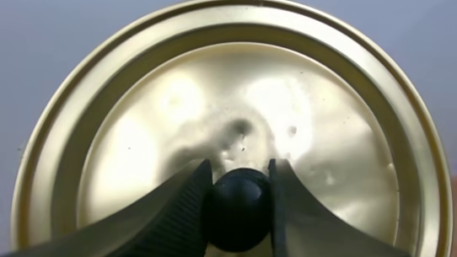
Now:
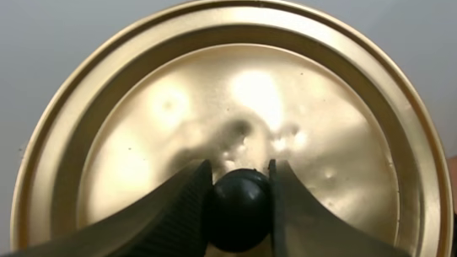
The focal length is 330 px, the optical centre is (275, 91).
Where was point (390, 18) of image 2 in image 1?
[424, 28]
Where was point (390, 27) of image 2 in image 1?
[422, 37]
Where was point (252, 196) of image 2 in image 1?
moved
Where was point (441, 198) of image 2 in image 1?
moved
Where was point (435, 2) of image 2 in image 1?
out of view
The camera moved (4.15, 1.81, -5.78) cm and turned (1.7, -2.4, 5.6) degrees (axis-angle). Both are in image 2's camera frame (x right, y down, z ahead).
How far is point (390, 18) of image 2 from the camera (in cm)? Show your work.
Match in image 1: (424, 28)
Lens distortion: small
With the camera's turn undone = (424, 28) rotated by (-1.7, 2.4, -5.6) degrees = (433, 22)
Parallax in x = 433 − 390 = 43 px
Pixels from centre = 433 − 275 = 158 px
Depth = (focal length × move right − pixels from centre × move ahead) / parallax = (330 × 4.15 − 158 × (-5.78)) / 43 = (1369.5 − (-913.24)) / 43 = 2282.74 / 43 = 53.1 cm
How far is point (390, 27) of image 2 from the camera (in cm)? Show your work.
Match in image 1: (422, 37)
Lens distortion: small
With the camera's turn undone = (422, 37) rotated by (-1.7, 2.4, -5.6) degrees = (432, 31)
Parallax in x = 432 − 390 = 42 px
Pixels from centre = 432 − 275 = 157 px
Depth = (focal length × move right − pixels from centre × move ahead) / parallax = (330 × 4.15 − 157 × (-5.78)) / 42 = (1369.5 − (-907.46)) / 42 = 2276.96 / 42 = 54.2 cm
